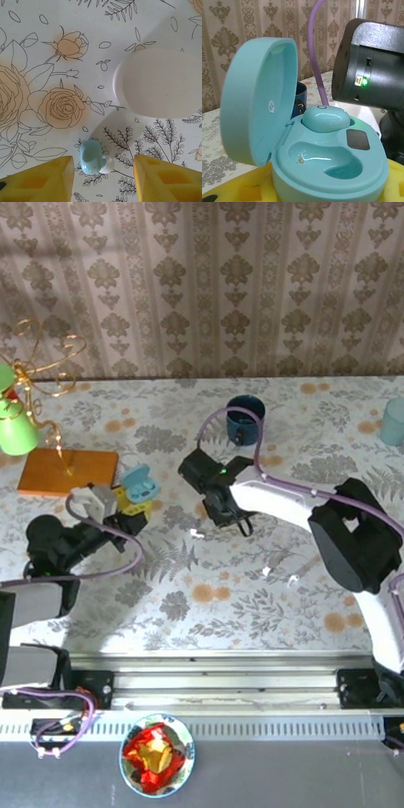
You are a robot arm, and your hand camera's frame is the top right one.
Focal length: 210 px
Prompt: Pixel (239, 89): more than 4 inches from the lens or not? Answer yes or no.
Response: no

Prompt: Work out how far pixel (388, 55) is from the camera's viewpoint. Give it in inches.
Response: 5.8

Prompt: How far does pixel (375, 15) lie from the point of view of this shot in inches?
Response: 31.6

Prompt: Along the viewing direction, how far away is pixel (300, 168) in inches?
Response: 2.4

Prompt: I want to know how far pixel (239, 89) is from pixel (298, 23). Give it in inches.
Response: 26.2

